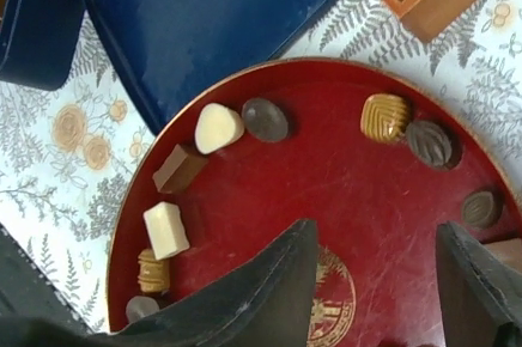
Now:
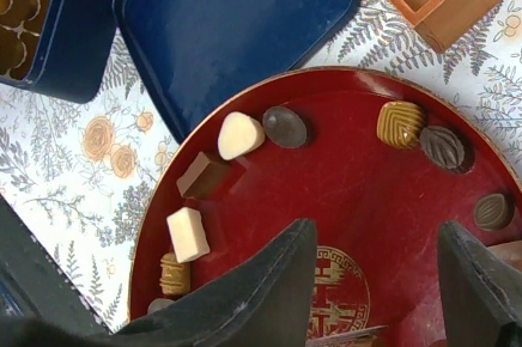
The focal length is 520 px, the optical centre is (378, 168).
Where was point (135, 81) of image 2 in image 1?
[107, 68]
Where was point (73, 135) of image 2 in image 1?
[43, 124]
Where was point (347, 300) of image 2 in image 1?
[332, 299]
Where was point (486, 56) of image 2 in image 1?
[474, 47]
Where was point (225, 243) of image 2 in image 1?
[205, 239]
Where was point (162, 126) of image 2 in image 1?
[136, 116]
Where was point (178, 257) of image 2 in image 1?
[157, 254]
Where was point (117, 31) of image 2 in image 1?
[86, 14]
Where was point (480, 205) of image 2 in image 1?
[468, 203]
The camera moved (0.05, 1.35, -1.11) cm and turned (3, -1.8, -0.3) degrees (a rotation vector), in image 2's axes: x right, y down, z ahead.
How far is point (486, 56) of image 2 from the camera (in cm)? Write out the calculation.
In image 1: (474, 47)
Lens distortion: small
With the camera's turn undone = (474, 47) rotated by (-3, 1.8, 0.3) degrees = (490, 75)
Disparity in y = 75 - 56 = 19 px
Pixels from centre = 75 - 168 = -93 px
Depth = (focal length * move down - pixels from centre * move ahead) / disparity = (520 * 1.35 - (-93) * (-1.11)) / 19 = (702 - 103.23) / 19 = 598.77 / 19 = 31.5 cm
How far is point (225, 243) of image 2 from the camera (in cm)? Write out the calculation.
In image 1: (205, 239)
Lens distortion: small
With the camera's turn undone = (205, 239) rotated by (-3, 1.8, 0.3) degrees = (221, 265)
Disparity in y = 265 - 243 = 22 px
Pixels from centre = 265 - 168 = 97 px
Depth = (focal length * move down - pixels from centre * move ahead) / disparity = (520 * 1.35 - 97 * (-1.11)) / 22 = (702 - (-107.67)) / 22 = 809.67 / 22 = 36.8 cm
